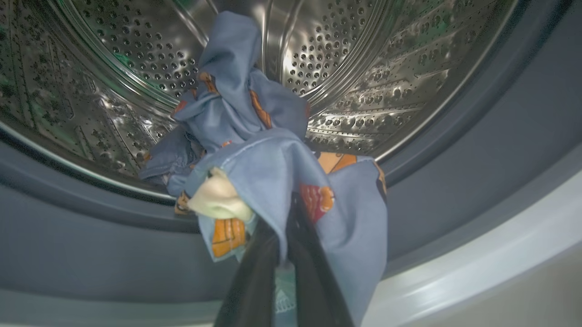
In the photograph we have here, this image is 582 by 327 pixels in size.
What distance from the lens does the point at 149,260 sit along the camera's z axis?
12.2cm

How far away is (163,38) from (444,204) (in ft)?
1.317

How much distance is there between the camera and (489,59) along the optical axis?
0.419 feet

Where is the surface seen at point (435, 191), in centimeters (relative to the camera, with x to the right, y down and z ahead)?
(9.1, 2.1, 14.1)

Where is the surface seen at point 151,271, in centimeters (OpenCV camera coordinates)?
(-7.5, 6.1, 11.7)

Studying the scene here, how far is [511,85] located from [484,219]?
7.5 cm

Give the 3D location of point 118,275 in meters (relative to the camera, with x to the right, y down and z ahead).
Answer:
(-0.086, 0.058, 0.107)

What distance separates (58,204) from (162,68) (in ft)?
0.978

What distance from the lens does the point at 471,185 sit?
0.413 feet

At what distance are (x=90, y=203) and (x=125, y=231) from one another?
1.00 inches

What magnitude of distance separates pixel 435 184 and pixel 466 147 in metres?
0.028

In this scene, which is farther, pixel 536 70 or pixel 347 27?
pixel 347 27

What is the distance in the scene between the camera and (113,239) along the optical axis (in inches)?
4.70

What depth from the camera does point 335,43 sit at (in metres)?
0.371

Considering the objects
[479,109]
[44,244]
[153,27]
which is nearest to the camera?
[44,244]

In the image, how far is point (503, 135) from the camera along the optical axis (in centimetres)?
11.7

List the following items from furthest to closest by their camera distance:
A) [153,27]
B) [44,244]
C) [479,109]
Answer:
[153,27] > [479,109] > [44,244]

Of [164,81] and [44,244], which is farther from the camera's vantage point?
[164,81]

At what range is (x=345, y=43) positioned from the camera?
1.211 feet

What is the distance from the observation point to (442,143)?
0.479 feet

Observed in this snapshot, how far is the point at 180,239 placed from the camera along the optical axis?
0.466ft

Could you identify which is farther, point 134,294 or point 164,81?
point 164,81

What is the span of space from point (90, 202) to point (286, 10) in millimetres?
339
